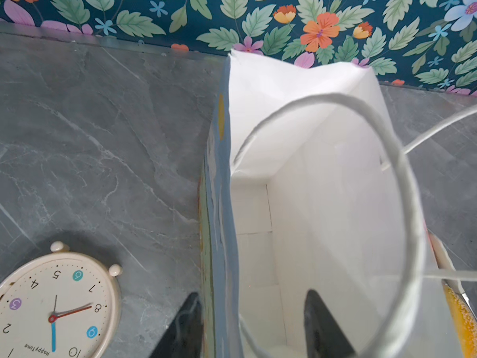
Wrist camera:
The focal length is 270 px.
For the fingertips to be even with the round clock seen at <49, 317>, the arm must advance 12 cm.
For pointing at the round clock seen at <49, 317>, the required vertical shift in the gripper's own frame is down.
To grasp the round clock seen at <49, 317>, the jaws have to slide left.
